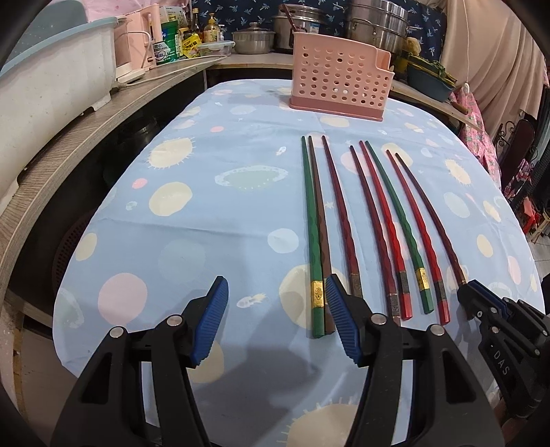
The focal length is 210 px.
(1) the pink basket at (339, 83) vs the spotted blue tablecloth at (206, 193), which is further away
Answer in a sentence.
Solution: Between the pink basket at (339, 83) and the spotted blue tablecloth at (206, 193), the greater distance from the camera belongs to the pink basket.
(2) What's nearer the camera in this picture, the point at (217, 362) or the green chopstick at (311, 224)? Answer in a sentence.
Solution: In the comparison between the point at (217, 362) and the green chopstick at (311, 224), the closer to the camera is the point at (217, 362).
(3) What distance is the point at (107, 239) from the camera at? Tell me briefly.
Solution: The point at (107, 239) is at a depth of 15.8 centimeters.
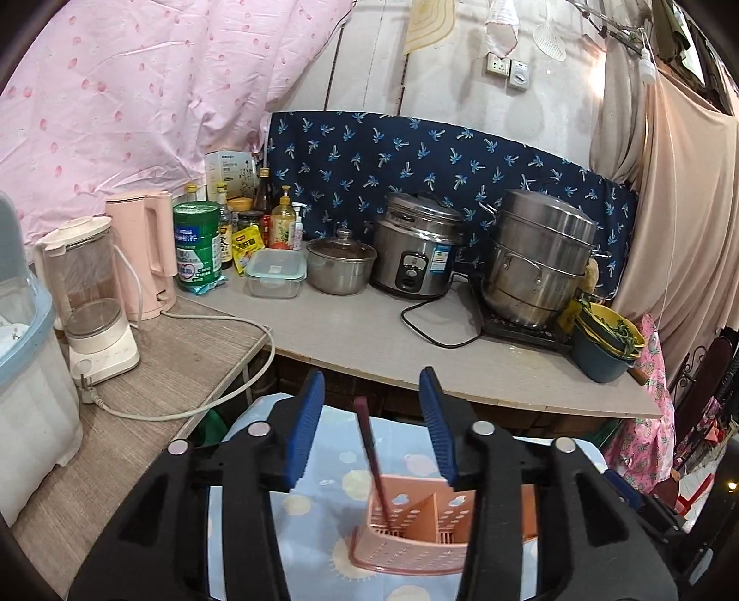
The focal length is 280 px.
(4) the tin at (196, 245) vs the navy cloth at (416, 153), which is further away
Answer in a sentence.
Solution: Between the tin at (196, 245) and the navy cloth at (416, 153), the greater distance from the camera belongs to the navy cloth.
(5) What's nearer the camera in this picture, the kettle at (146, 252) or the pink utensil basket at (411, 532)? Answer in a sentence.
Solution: In the comparison between the kettle at (146, 252) and the pink utensil basket at (411, 532), the closer to the camera is the pink utensil basket.
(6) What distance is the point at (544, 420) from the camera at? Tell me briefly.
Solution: The point at (544, 420) is at a depth of 64.1 centimeters.
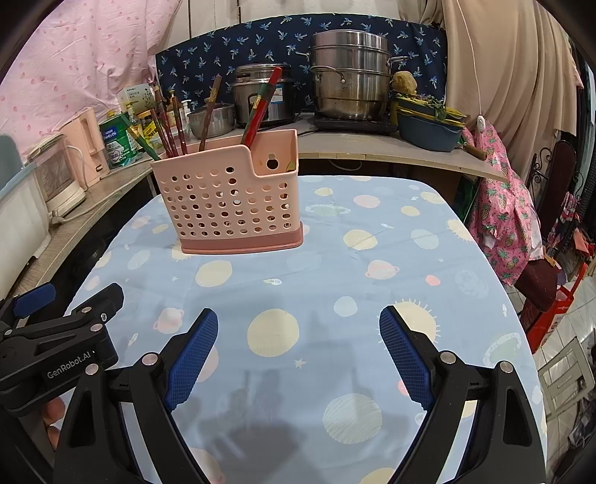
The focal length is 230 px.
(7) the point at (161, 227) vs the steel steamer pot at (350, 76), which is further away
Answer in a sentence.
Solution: Between the point at (161, 227) and the steel steamer pot at (350, 76), the greater distance from the camera belongs to the steel steamer pot at (350, 76).
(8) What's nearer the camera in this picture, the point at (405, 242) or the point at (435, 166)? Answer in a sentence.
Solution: In the comparison between the point at (405, 242) and the point at (435, 166), the closer to the camera is the point at (405, 242).
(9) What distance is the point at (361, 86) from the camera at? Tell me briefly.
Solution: The point at (361, 86) is at a depth of 56.3 centimeters.
